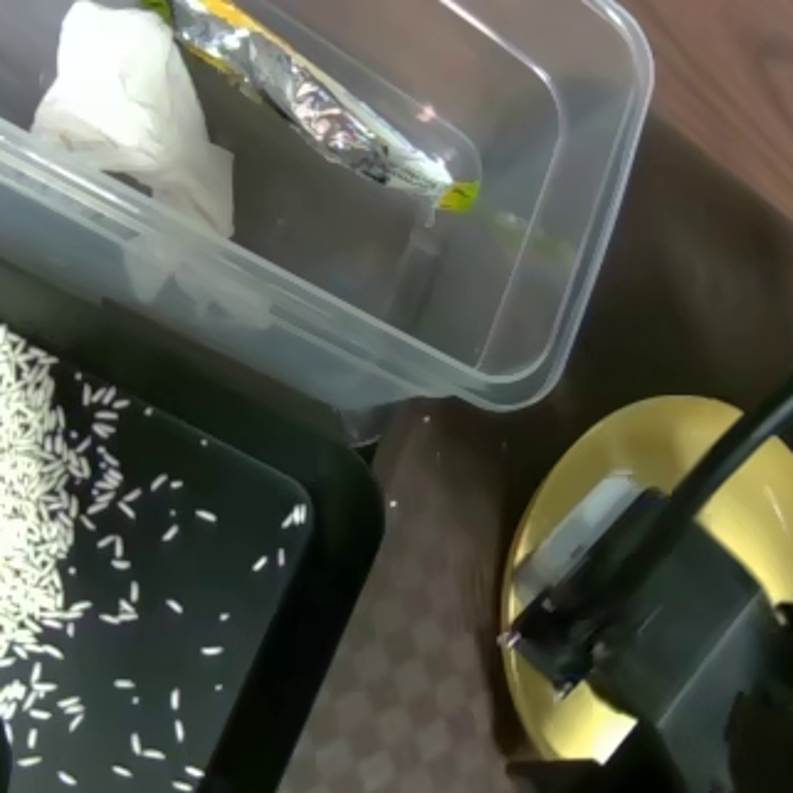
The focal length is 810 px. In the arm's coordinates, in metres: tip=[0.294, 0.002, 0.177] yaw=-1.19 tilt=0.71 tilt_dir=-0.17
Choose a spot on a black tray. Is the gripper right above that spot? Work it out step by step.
Black tray: pixel (253, 465)
Going straight down, the gripper lands at: (126, 615)
Offset right in the image: about 0.041 m
Offset up in the image: about 0.051 m
Image right, in the arm's axes = (cos(yaw), sin(yaw)) = (cos(-1.19), sin(-1.19)) = (0.372, -0.928)
Image up, in the arm's axes = (-sin(yaw), cos(yaw)) = (0.928, 0.372)
Move = offset right * image right + offset up * image up = 0.041 * (0.372, -0.928) + 0.051 * (0.928, 0.372) = (0.063, -0.019) m
Goal = tip + move = (0.294, 0.002) + (0.063, -0.019) = (0.357, -0.017) m
Distance to move = sqrt(0.063^2 + (-0.019)^2) = 0.066 m
Lined up (within 0.02 m)? 0.066 >= 0.02, so no
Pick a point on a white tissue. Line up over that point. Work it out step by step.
White tissue: pixel (122, 109)
Going straight down, the gripper lands at: (126, 615)
Offset right in the image: about -0.014 m
Offset up in the image: about 0.157 m
Image right, in the arm's axes = (cos(yaw), sin(yaw)) = (cos(-1.19), sin(-1.19)) = (0.372, -0.928)
Image up, in the arm's axes = (-sin(yaw), cos(yaw)) = (0.928, 0.372)
Move = offset right * image right + offset up * image up = -0.014 * (0.372, -0.928) + 0.157 * (0.928, 0.372) = (0.140, 0.071) m
Goal = tip + move = (0.294, 0.002) + (0.140, 0.071) = (0.434, 0.073) m
Distance to move = sqrt(0.140^2 + 0.071^2) = 0.157 m
Lined up already (within 0.02 m)? 0.157 >= 0.02, so no
